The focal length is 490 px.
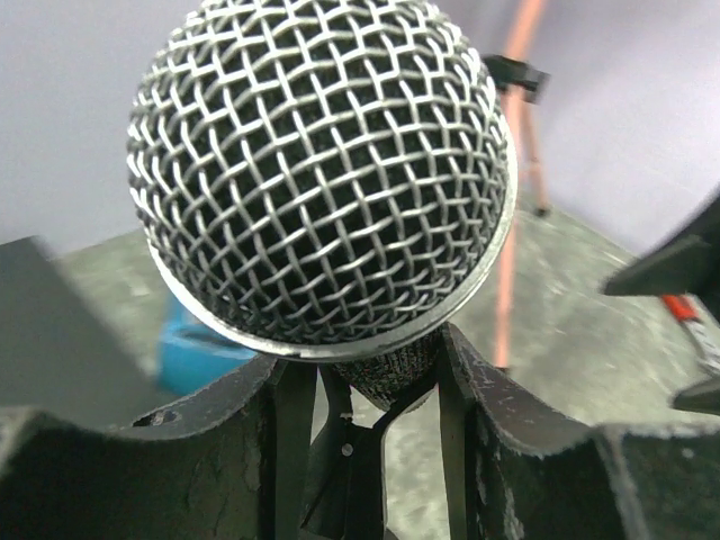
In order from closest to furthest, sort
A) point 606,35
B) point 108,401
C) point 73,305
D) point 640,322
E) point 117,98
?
point 108,401, point 73,305, point 117,98, point 640,322, point 606,35

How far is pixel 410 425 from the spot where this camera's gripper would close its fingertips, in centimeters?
32.8

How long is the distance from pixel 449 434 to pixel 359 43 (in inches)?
3.01

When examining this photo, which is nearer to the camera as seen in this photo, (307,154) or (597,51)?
(307,154)

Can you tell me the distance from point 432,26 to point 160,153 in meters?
0.05

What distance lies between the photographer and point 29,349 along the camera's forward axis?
40.0 centimetres

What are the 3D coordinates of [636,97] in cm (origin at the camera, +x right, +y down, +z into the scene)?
(41.3, -25.8, 69.0)

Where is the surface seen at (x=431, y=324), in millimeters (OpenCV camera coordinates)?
(14, 10, 92)

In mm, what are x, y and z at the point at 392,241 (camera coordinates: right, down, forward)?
(5, -5, 79)

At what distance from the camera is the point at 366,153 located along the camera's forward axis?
7.5 cm

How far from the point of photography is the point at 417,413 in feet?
1.51

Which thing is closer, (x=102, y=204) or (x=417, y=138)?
(x=417, y=138)

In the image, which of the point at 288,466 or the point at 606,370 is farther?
the point at 606,370

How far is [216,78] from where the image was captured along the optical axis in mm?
78

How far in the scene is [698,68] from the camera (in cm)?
62.1

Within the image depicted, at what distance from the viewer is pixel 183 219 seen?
8.1 cm

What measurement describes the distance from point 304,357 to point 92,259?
0.53 meters

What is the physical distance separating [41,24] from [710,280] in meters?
0.56

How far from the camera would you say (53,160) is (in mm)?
486

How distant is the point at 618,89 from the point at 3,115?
756mm

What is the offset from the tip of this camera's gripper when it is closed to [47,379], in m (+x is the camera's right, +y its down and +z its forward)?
(-0.241, 0.064, 0.234)

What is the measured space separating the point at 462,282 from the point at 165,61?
0.07 metres

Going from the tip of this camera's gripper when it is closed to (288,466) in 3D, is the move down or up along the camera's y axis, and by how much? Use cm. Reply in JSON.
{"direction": "down", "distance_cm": 2.0}

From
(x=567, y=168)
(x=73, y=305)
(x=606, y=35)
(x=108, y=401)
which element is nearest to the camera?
(x=108, y=401)

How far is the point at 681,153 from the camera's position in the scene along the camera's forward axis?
2.210ft

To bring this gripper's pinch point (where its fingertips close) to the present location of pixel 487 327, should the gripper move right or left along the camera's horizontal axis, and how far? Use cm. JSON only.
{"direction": "right", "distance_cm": 14.4}

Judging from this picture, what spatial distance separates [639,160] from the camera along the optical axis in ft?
2.36
